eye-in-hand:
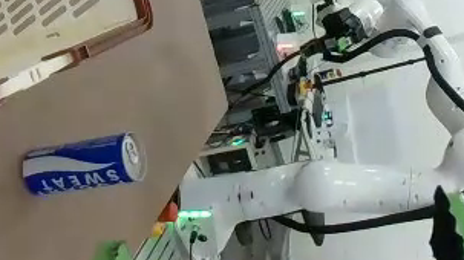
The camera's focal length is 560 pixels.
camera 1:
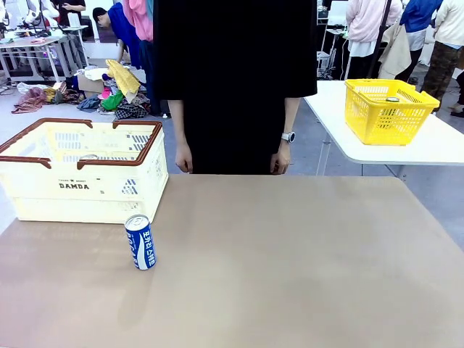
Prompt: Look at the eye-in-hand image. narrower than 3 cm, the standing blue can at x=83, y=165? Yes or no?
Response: No.

